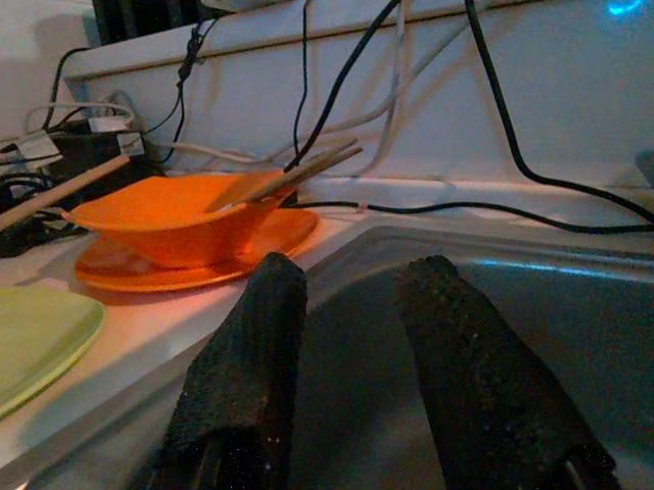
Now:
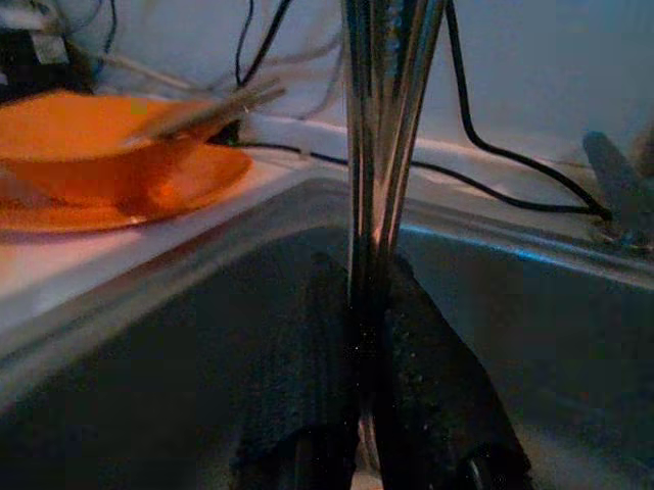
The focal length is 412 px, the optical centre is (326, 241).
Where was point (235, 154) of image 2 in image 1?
[304, 213]
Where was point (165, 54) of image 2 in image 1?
[228, 136]
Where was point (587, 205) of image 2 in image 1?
[648, 222]
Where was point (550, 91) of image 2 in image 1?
[590, 123]
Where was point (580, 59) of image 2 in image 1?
[615, 91]
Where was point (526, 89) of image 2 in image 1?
[567, 124]
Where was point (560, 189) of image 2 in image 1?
[618, 210]
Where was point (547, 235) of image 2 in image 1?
[613, 255]
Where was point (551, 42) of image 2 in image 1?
[584, 80]
